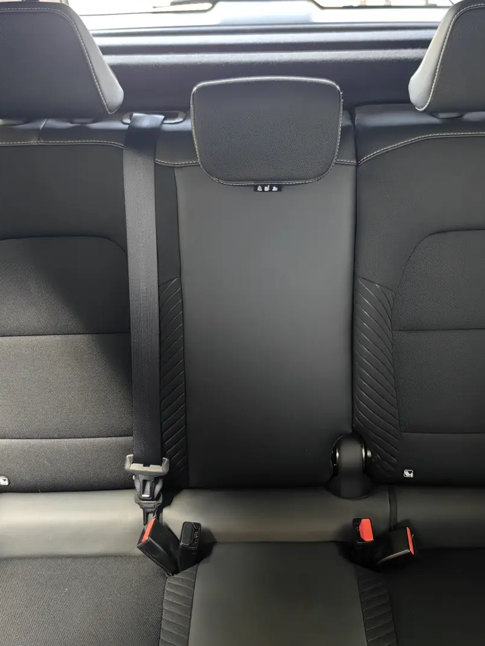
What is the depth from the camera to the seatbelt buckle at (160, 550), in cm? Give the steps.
Edge pixels: (140, 536), (179, 571)
Real size across the view ≈ 8.1 cm
Apparent size = √((179 − 140)² + (571 − 536)²) = 52 px
Focal length ≈ 670 px
Distance from the camera = focal length × real size ÷ apparent size = 670 × 8.1 ÷ 52 = 104.4 cm
